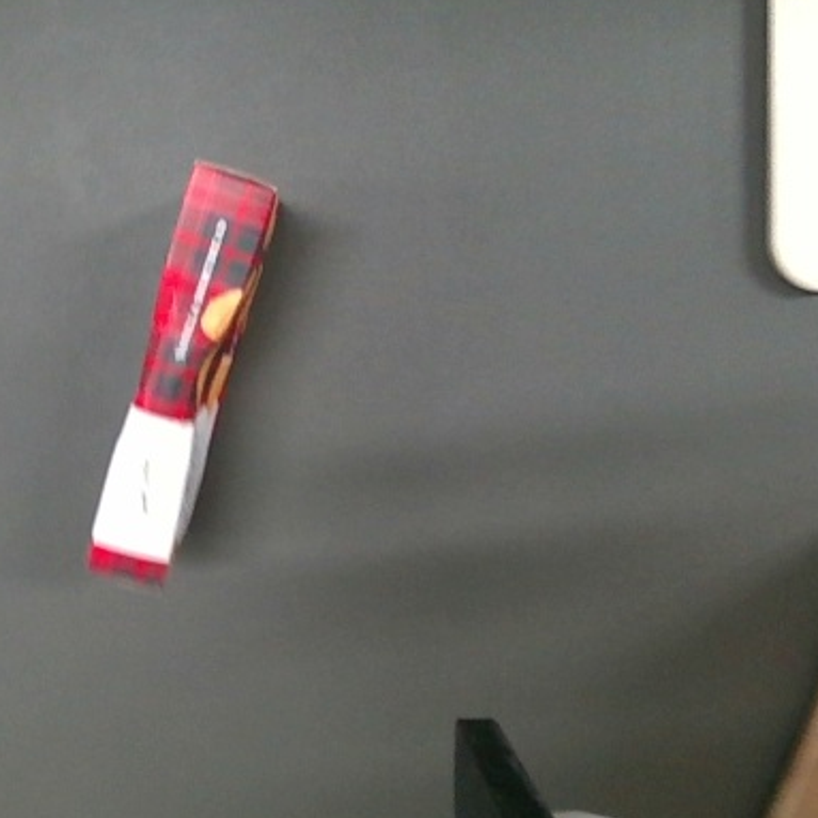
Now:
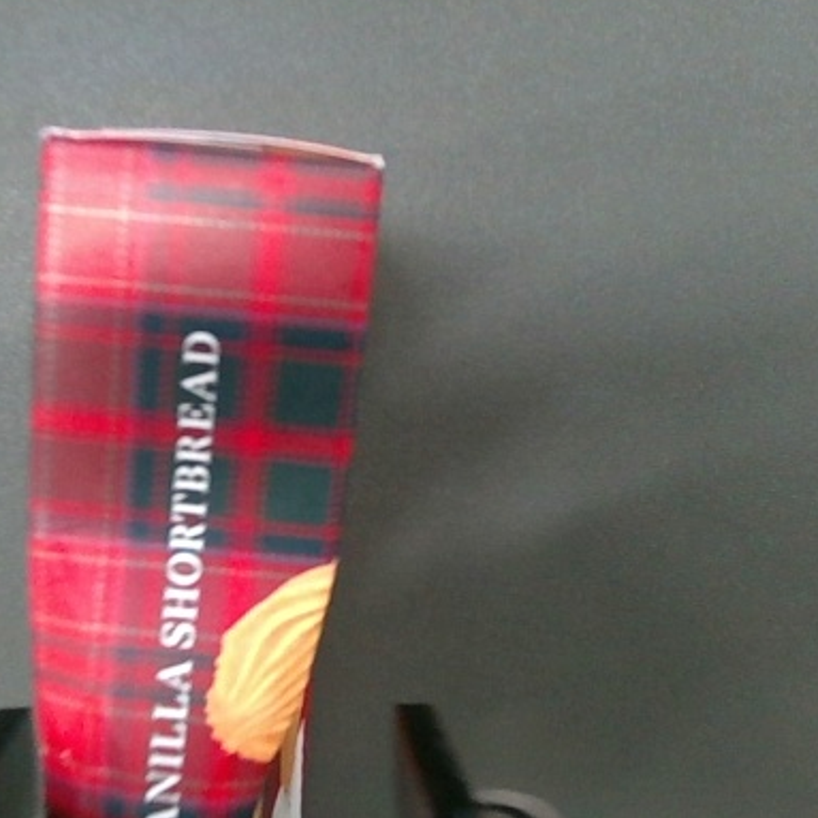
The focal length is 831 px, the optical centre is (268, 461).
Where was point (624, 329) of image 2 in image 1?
[381, 270]
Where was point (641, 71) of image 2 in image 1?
[405, 170]
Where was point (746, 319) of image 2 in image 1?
[429, 277]
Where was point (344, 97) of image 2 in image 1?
[289, 153]
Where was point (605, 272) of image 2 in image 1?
[378, 245]
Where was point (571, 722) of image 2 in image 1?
[332, 433]
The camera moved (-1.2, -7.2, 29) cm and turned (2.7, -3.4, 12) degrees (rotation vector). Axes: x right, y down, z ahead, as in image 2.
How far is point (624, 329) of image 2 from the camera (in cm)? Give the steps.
Match in image 1: (381, 270)
Lens distortion: small
With the camera's turn undone = (381, 270) rotated by (-2.7, 3.4, -12) degrees = (392, 285)
Shift in x = 392 - 624 = -232 px
Pixels from centre = 392 - 268 = 124 px
Depth = (focal length * move right - pixels from centre * move ahead) / shift = (831 * (-1.2) - 124 * 29) / (-232) = (-997.2 - 3596) / (-232) = -4593.2 / (-232) = 19.8 cm
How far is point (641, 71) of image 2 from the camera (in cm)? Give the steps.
Match in image 1: (405, 170)
Lens distortion: small
With the camera's turn undone = (405, 170) rotated by (-2.7, 3.4, -12) degrees = (394, 184)
Shift in x = 394 - 641 = -247 px
Pixels from centre = 394 - 268 = 126 px
Depth = (focal length * move right - pixels from centre * move ahead) / shift = (831 * (-1.2) - 126 * 29) / (-247) = (-997.2 - 3654) / (-247) = -4651.2 / (-247) = 18.8 cm
